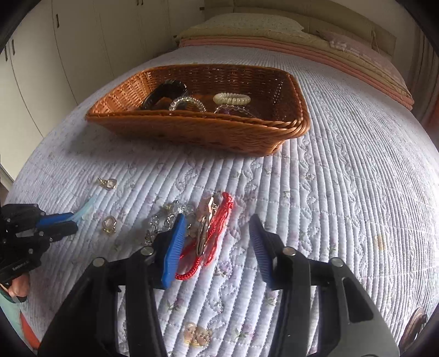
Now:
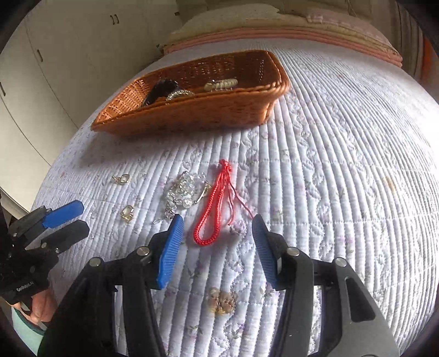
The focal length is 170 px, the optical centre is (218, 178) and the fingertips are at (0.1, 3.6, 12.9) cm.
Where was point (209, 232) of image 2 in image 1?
[193, 268]
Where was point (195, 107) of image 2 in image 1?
[202, 126]
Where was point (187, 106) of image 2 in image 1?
[193, 122]
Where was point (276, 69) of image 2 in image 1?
[297, 99]
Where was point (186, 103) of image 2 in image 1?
[193, 120]
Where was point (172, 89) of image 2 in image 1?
[180, 93]
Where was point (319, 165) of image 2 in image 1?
[317, 215]
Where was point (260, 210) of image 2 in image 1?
[248, 254]
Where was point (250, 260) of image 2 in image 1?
[230, 303]
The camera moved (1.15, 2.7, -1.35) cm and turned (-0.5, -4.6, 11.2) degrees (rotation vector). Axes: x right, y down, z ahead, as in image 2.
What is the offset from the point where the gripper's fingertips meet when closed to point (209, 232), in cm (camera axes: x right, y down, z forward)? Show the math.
In image 1: (193, 268)
Lens distortion: too large to triangulate
Depth by eye ≈ 13.5 cm
Right of the camera ≈ -0.8 cm
Down from the camera ≈ 4.5 cm
From the fingertips = (right, down, depth) - fingertips = (-0.8, 4.5, 13.5) - (0.1, 3.6, 12.9) = (-0.9, 0.9, 0.6) cm
Would the fingertips close on that exact spot? yes
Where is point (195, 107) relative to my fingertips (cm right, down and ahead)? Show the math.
In image 1: (202, 126)
Lens distortion: too large to triangulate
Depth by eye ≈ 15.7 cm
Right of the camera ≈ -2.3 cm
Down from the camera ≈ -7.1 cm
From the fingertips = (right, down, depth) - fingertips = (-2.3, -7.1, 15.7) - (0.1, 3.6, 12.9) = (-2.4, -10.7, 2.8) cm
Would the fingertips close on that exact spot? no
